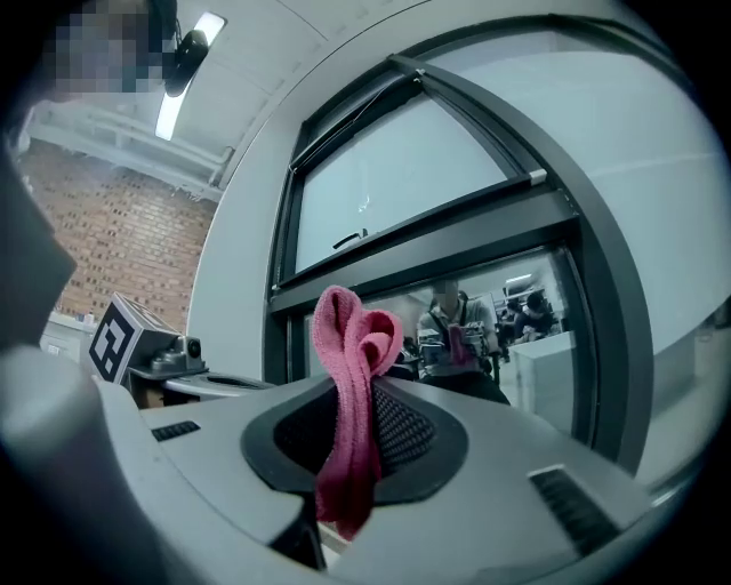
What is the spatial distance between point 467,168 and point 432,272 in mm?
320

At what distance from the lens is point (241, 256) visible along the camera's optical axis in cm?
63.1

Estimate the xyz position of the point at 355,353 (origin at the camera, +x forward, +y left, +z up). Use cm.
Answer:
(10.0, 0.4, -3.7)

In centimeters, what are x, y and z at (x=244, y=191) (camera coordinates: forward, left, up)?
(68.9, 58.4, 49.7)

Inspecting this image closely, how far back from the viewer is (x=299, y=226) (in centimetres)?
80.3

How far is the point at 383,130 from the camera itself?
60.5 centimetres

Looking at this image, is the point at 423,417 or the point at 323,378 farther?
the point at 323,378

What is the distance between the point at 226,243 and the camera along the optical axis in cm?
59.1

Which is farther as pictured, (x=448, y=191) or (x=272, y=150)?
(x=272, y=150)

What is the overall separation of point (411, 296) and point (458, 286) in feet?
0.370

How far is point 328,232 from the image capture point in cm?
64.7

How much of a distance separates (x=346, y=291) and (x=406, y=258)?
261 millimetres

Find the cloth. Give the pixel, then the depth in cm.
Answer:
(348, 344), 10.2 cm

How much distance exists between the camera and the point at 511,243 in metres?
0.250

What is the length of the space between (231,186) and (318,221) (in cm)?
48.2

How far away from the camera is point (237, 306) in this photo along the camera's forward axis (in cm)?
57.7

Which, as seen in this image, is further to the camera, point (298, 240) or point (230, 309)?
point (298, 240)

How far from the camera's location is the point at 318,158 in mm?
826
